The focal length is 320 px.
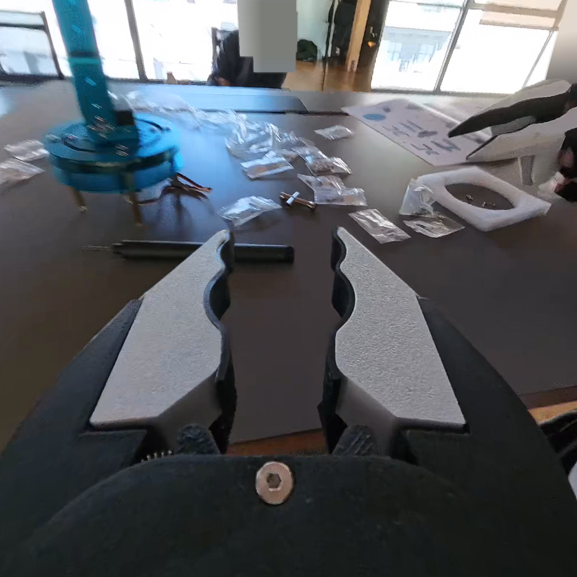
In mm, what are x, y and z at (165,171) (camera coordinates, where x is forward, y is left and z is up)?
(293, 117, 113)

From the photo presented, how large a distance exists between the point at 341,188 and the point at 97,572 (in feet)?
1.342

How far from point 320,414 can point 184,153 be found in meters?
0.395

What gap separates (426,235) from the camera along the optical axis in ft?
1.146

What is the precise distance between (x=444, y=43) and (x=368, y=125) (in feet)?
13.097

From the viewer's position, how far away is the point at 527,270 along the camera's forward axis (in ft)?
1.055

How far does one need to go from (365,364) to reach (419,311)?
26mm

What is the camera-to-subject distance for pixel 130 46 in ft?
9.220

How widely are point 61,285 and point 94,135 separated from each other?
5.11 inches

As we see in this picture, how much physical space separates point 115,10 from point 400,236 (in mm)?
3713

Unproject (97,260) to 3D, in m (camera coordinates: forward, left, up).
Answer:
(0.278, 0.168, 0.026)

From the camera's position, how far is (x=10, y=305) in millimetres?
238

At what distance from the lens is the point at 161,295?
0.312 feet

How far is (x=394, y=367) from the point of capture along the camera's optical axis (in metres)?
0.075

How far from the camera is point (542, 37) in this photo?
3.475 m

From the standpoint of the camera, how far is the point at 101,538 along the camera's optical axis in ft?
0.156

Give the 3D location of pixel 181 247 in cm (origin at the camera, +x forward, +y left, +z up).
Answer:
(28.0, 9.5, 3.8)

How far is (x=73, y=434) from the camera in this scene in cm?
6.3
